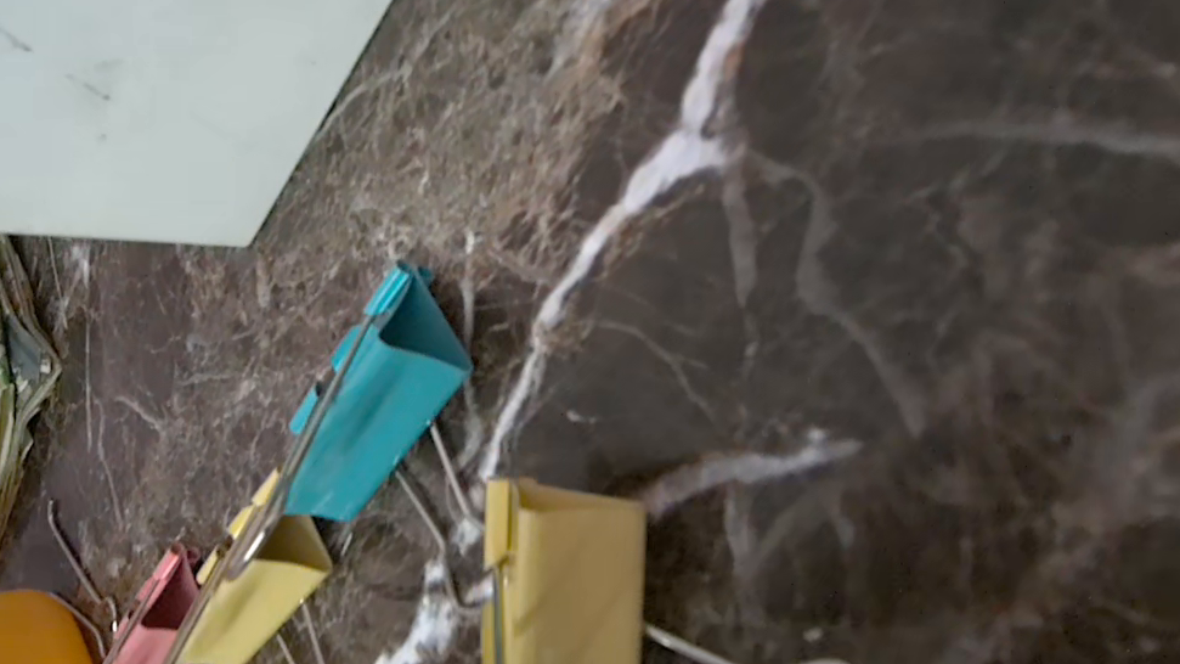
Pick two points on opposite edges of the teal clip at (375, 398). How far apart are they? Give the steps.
Actual size ≈ 5.2 cm
Endpoints: (292, 514), (440, 309)
Apparent size = √((440 − 292)² + (514 − 309)²) = 253 px
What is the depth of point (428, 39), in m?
0.171
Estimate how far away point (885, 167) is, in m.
0.108
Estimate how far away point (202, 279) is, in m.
0.236
